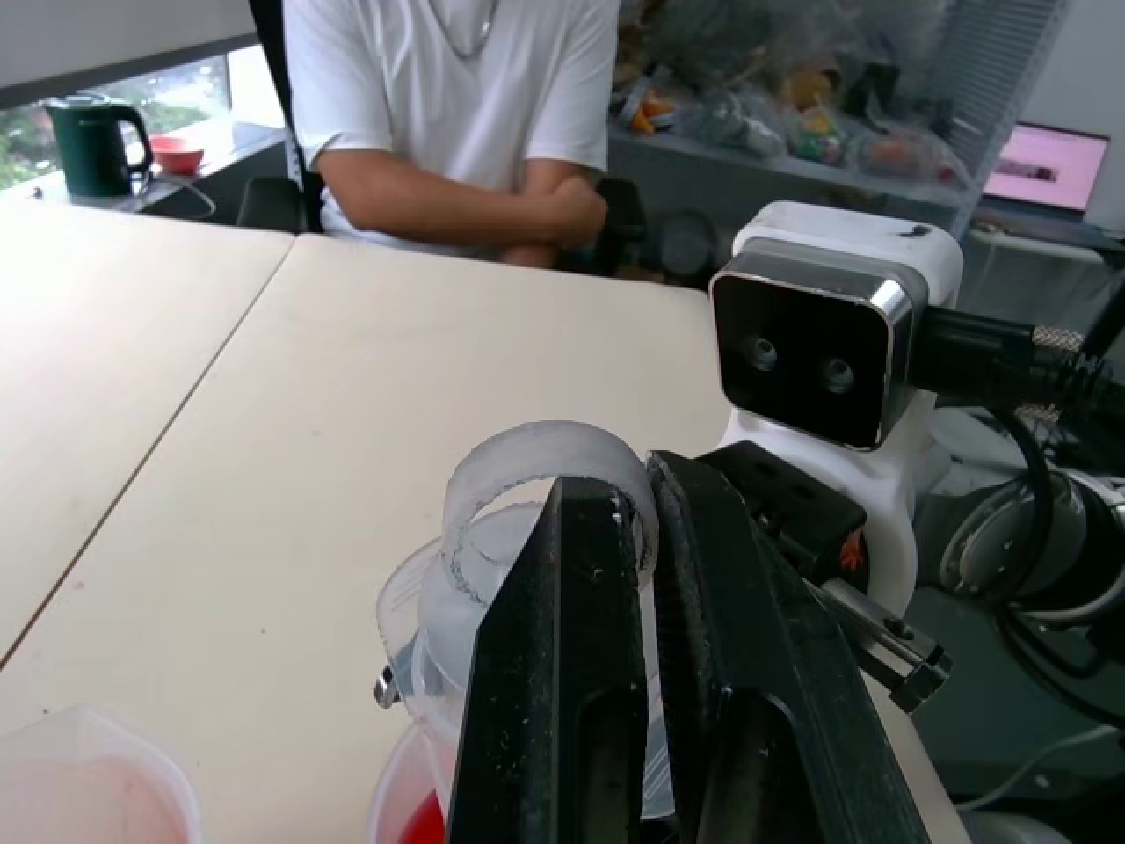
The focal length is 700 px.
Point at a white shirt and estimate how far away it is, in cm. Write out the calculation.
Pixel: (457, 104)
Opposite edges: (292, 96), (609, 96)
Size in pixels = 609 - 292 = 317 px
Physical size: about 38.4 cm
Distance from the camera = focal length * physical size / size in pixels = 700 * 38.4 / 317 = 84.8 cm
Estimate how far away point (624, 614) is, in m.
0.065
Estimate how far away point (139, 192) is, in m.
1.282
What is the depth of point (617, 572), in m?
0.070
